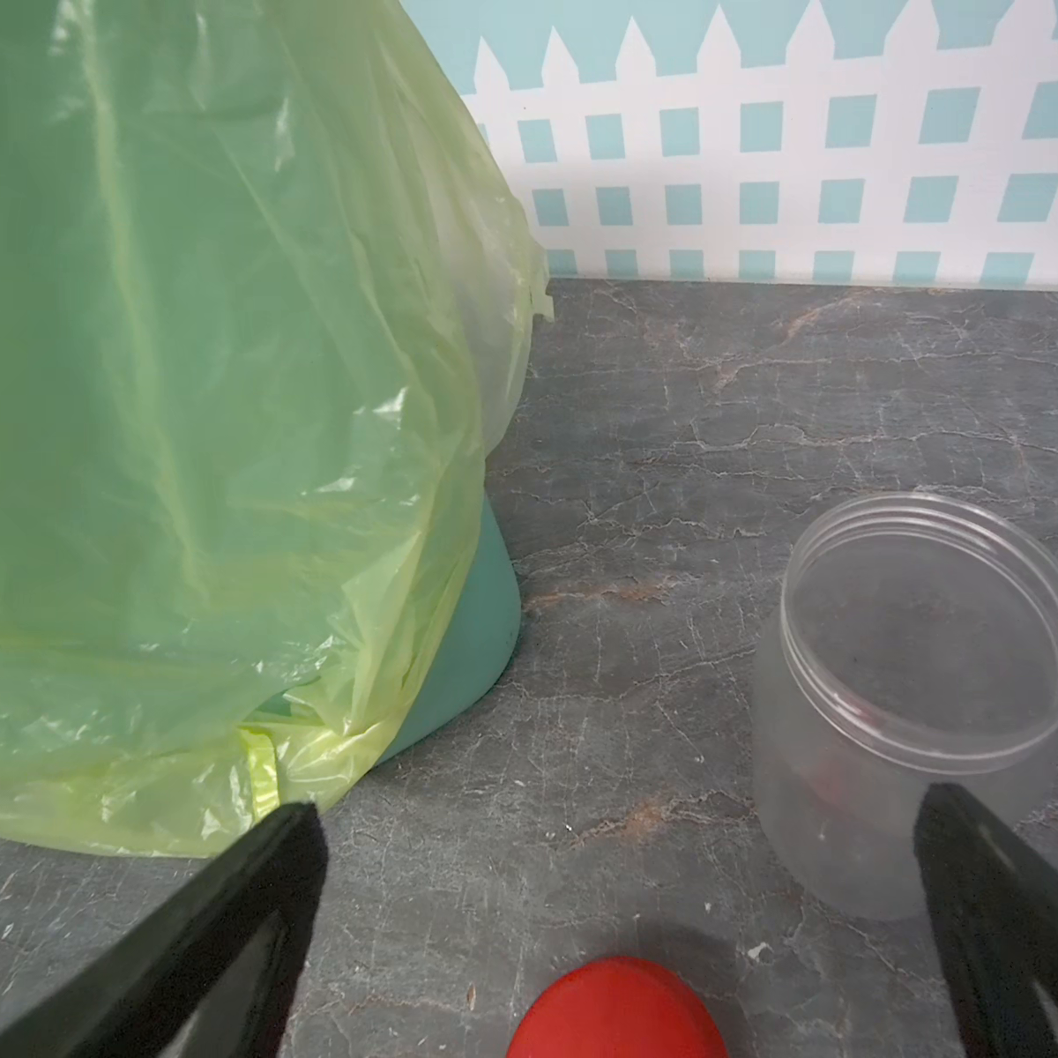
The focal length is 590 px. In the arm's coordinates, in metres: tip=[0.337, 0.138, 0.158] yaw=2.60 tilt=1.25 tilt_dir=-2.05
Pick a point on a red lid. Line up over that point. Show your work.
Red lid: at (616, 1011)
Where the gripper would land: (672, 985)
Gap right in the image ≈ -0.017 m
Gap up in the image ≈ -0.006 m
Image right, in the arm's axes = (cos(yaw), sin(yaw)) = (cos(2.60), sin(2.60)) = (-0.857, 0.516)
Image up, in the arm's axes = (-sin(yaw), cos(yaw)) = (-0.516, -0.857)
Move = gap right * image right + gap up * image up = -0.017 * (-0.857, 0.516) + (-0.006) * (-0.516, -0.857) = (0.018, -0.004) m
Goal = tip + move = (0.337, 0.138) + (0.018, -0.004) = (0.355, 0.134) m
Distance to move = sqrt(0.018^2 + (-0.004)^2) = 0.018 m
Lined up before the move (within 0.02 m)? 0.018 < 0.02, so yes
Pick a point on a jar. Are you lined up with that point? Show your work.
Jar: at (863, 711)
Where the gripper would land: (672, 985)
Gap right in the image ≈ 0.049 m
Gap up in the image ≈ 0.029 m
Image right, in the arm's axes = (cos(yaw), sin(yaw)) = (cos(2.60), sin(2.60)) = (-0.857, 0.516)
Image up, in the arm's axes = (-sin(yaw), cos(yaw)) = (-0.516, -0.857)
Move = gap right * image right + gap up * image up = 0.049 * (-0.857, 0.516) + 0.029 * (-0.516, -0.857) = (-0.057, 0.000) m
Goal = tip + move = (0.337, 0.138) + (-0.057, 0.000) = (0.280, 0.138) m
Distance to move = sqrt((-0.057)^2 + 0.000^2) = 0.057 m
Lined up (within 0.02 m)? 0.057 >= 0.02, so no
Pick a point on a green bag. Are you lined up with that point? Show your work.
Green bag: at (158, 262)
Where the gripper would land: (672, 985)
Gap right in the image ≈ -0.073 m
Gap up in the image ≈ 0.075 m
Image right, in the arm's axes = (cos(yaw), sin(yaw)) = (cos(2.60), sin(2.60)) = (-0.857, 0.516)
Image up, in the arm's axes = (-sin(yaw), cos(yaw)) = (-0.516, -0.857)
Move = gap right * image right + gap up * image up = -0.073 * (-0.857, 0.516) + 0.075 * (-0.516, -0.857) = (0.024, -0.102) m
Goal = tip + move = (0.337, 0.138) + (0.024, -0.102) = (0.361, 0.036) m
Distance to move = sqrt(0.024^2 + (-0.102)^2) = 0.105 m
Lined up (within 0.02 m)? 0.105 >= 0.02, so no
